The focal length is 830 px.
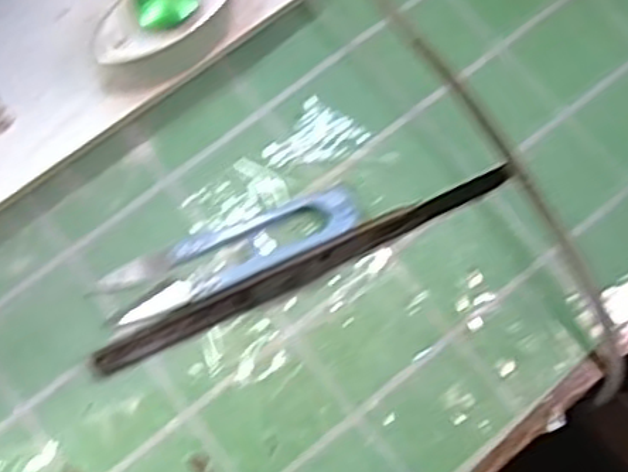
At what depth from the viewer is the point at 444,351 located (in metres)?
0.317

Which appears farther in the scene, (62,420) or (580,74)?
(580,74)

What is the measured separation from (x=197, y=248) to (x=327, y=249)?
0.050 metres

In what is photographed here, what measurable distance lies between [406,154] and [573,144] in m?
0.068

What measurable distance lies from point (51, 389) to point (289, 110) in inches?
5.65

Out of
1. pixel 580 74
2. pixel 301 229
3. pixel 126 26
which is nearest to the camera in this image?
pixel 126 26

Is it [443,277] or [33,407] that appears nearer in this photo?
[33,407]

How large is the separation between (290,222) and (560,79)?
0.426 feet

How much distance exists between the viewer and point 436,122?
341mm

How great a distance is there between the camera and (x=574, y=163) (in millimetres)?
349

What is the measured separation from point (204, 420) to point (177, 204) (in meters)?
0.084

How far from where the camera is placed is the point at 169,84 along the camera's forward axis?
12.45 inches

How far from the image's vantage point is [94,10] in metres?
0.317

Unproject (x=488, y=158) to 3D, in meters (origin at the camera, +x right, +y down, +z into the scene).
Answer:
(0.068, -0.030, 0.337)

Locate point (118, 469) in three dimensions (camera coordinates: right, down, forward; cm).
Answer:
(-7.1, 8.5, 29.2)

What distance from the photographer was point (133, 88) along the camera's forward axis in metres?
0.312

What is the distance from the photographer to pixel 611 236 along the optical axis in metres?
0.339

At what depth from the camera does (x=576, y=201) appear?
344 mm

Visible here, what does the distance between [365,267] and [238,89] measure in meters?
0.090

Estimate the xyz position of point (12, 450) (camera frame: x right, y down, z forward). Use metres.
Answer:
(-0.109, 0.077, 0.288)

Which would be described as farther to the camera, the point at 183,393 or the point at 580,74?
the point at 580,74

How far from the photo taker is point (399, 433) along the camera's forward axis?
1.007 ft

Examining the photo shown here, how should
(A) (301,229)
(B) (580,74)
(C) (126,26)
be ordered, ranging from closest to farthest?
(C) (126,26) < (A) (301,229) < (B) (580,74)
